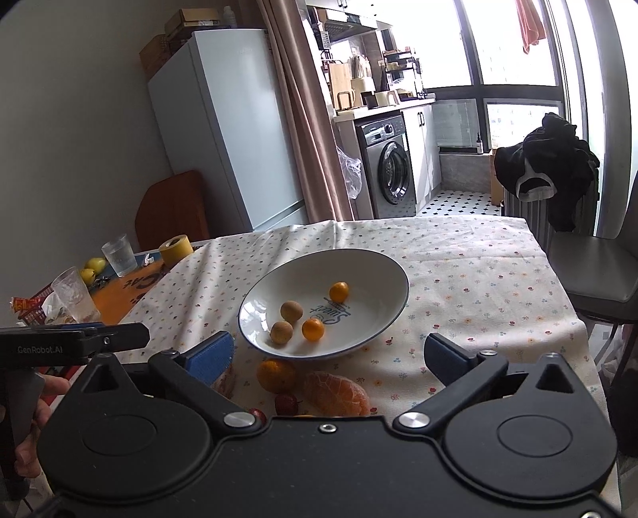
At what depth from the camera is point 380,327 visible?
0.310 m

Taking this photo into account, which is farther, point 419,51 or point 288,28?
point 419,51

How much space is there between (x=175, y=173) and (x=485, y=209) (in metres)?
2.215

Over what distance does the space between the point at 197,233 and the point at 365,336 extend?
3.425 feet

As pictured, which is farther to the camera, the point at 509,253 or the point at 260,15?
the point at 260,15

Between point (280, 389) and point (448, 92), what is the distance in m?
2.917

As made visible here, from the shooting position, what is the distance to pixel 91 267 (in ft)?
2.456

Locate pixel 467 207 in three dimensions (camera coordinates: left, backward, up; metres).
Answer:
(-1.174, -2.275, 0.461)

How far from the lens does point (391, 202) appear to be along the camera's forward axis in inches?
77.61

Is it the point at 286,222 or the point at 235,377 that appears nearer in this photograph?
the point at 235,377

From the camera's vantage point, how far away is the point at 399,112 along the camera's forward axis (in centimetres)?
195.4

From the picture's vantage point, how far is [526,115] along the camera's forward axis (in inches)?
78.28

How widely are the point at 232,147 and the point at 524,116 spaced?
2.512m

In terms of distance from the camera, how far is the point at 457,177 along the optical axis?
2601mm

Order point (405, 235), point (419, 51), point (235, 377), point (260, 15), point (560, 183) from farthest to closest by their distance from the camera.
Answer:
1. point (419, 51)
2. point (260, 15)
3. point (560, 183)
4. point (405, 235)
5. point (235, 377)

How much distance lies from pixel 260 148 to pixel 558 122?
1.240 meters

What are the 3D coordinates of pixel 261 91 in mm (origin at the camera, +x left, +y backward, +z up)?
(281, -1104, 737)

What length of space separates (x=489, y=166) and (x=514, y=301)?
8.196ft

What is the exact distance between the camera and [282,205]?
1307mm

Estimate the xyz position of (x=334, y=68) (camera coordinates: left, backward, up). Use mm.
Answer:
(-43, -1499, 1154)

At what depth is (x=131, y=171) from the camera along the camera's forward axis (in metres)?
1.193

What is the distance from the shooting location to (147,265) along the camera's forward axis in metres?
0.714

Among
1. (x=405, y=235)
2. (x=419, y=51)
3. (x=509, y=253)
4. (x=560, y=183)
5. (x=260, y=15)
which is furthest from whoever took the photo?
(x=419, y=51)
